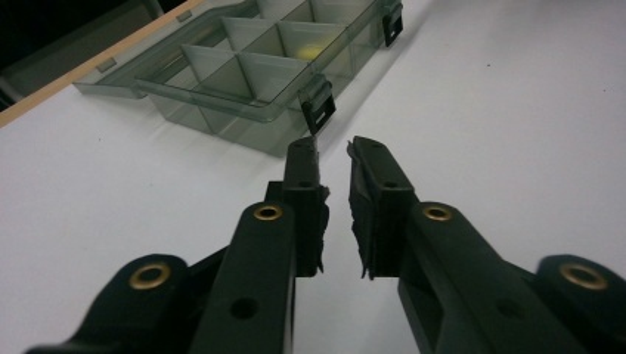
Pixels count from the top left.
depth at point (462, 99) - 21.1 centimeters.
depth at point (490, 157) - 17.6 centimeters.
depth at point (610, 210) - 14.4 centimeters.
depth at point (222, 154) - 22.2 centimeters.
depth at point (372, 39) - 25.6 centimeters.
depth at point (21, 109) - 37.7 centimeters.
